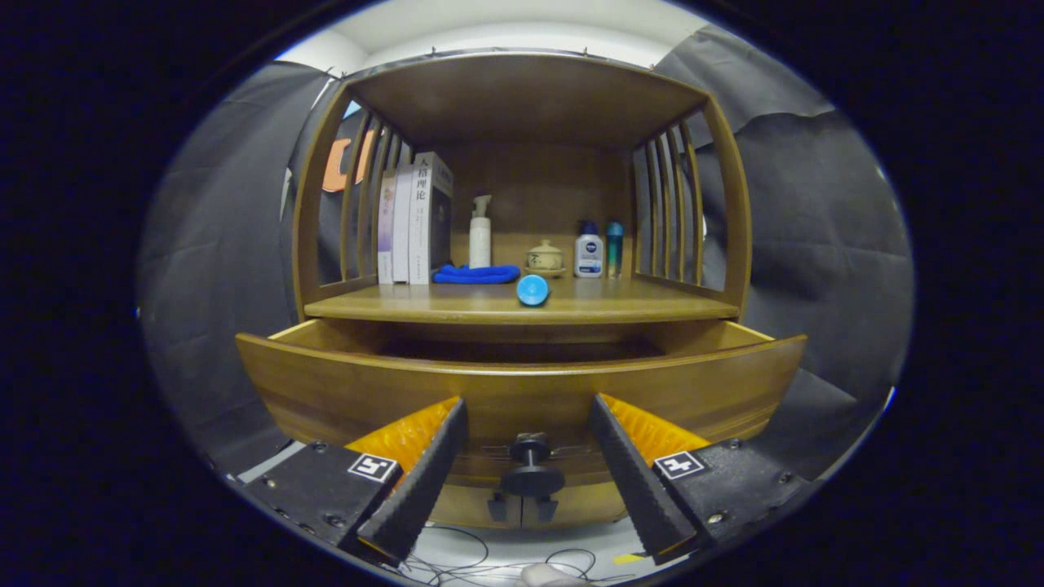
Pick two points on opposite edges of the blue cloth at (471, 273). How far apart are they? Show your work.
Real span: about 14.5 cm
Edges: (435, 273), (519, 273)
Span in pixels = 519 - 435 = 84 px
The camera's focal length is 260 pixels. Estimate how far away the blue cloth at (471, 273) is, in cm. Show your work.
Distance from the camera = focal length * real span / span in pixels = 260 * 14.5 / 84 = 44.9 cm
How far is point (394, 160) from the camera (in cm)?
39.8
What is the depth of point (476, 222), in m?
0.501
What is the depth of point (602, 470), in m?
0.151
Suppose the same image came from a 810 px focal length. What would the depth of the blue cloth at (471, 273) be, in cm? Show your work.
Distance from the camera = focal length * real span / span in pixels = 810 * 14.5 / 84 = 139.8 cm
